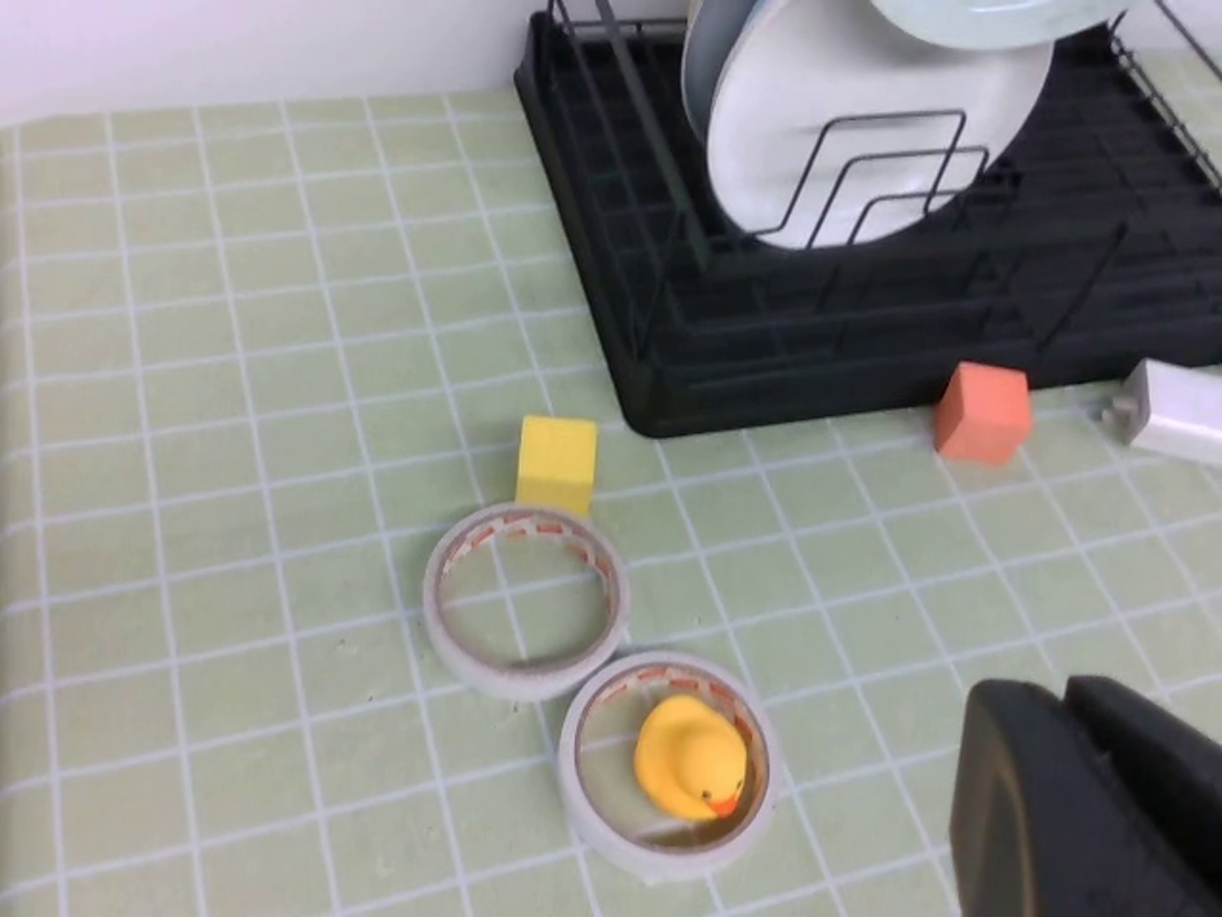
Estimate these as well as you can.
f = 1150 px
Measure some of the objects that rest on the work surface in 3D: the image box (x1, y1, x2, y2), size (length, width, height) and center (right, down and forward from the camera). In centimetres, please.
white tape roll: [422, 504, 628, 701]; [9.5, 9.4, 1.6]; [-3.8, 6.7, 52.6] cm
white tape roll: [558, 651, 781, 885]; [9.4, 9.2, 1.8]; [2.4, 13.1, 48.8] cm
yellow cube: [516, 415, 598, 516]; [3.8, 3.6, 3.8]; [-2.7, 0.9, 55.6] cm
orange cube: [936, 361, 1033, 466]; [4.0, 3.8, 3.8]; [19.2, -2.0, 61.0] cm

